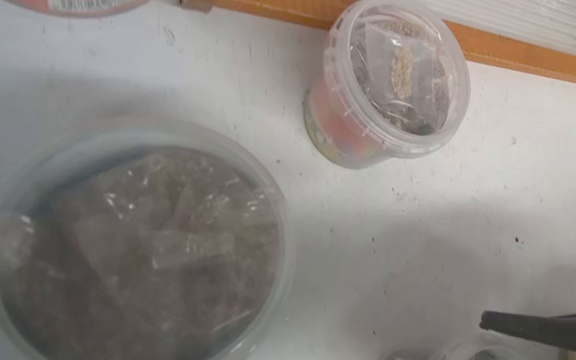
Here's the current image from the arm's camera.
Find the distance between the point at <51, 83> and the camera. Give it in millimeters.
Maybe 201 mm.
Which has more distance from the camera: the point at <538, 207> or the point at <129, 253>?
I think the point at <538, 207>.
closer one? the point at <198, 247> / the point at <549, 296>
The point at <198, 247> is closer.
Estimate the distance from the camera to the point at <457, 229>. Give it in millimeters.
Close to 248 mm.
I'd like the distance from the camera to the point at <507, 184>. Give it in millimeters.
The point at <507, 184> sits about 270 mm away.
